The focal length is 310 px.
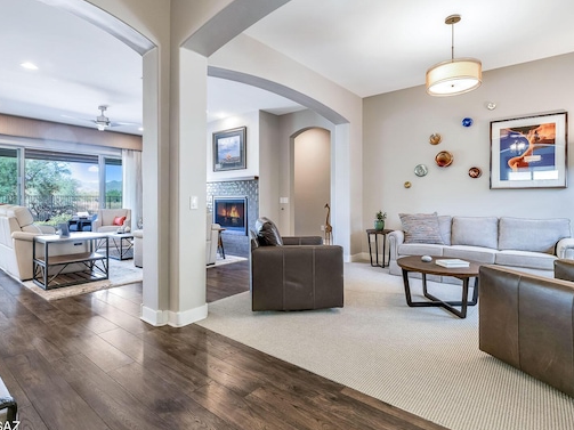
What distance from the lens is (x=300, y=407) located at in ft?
5.46

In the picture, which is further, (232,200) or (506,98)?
(232,200)

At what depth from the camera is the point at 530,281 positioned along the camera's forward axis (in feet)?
6.15

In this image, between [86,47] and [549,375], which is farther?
[86,47]

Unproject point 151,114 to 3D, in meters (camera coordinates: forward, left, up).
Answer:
(2.70, 1.20, 0.89)

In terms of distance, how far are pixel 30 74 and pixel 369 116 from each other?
539cm

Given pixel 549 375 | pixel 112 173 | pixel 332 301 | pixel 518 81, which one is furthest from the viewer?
pixel 112 173

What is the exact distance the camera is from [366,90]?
5.30 meters

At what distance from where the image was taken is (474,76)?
285 centimetres

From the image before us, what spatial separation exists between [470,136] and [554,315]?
366 centimetres

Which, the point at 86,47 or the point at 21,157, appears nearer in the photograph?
the point at 86,47

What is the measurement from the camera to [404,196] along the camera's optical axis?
5.28m

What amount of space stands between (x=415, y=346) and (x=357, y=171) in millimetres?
3729

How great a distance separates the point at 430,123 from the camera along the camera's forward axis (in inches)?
196

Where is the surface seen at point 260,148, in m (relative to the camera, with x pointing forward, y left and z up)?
(6.39, 0.55, 1.39)

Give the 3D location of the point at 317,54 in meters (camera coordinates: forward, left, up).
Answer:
(3.89, -0.40, 2.07)

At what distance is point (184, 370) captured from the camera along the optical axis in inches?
80.2

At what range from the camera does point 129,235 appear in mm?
5077

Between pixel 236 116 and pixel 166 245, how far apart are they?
184 inches

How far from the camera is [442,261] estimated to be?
313cm

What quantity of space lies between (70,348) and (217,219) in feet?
16.4

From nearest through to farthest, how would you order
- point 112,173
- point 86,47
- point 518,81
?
1. point 86,47
2. point 518,81
3. point 112,173

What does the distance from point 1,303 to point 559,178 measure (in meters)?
6.77
